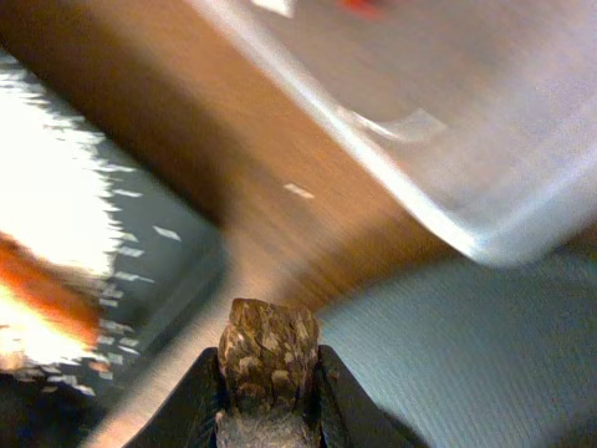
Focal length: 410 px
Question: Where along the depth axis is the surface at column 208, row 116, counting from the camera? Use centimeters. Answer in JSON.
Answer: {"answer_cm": 21.4}

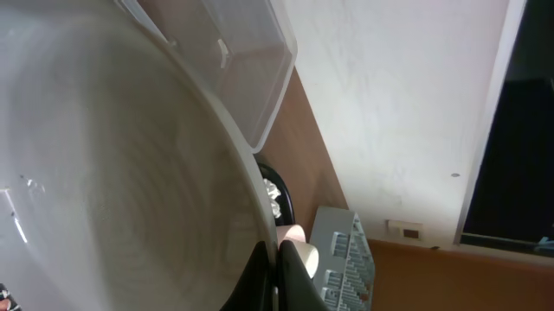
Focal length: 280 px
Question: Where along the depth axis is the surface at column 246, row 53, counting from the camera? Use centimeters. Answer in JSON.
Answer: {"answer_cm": 41.0}

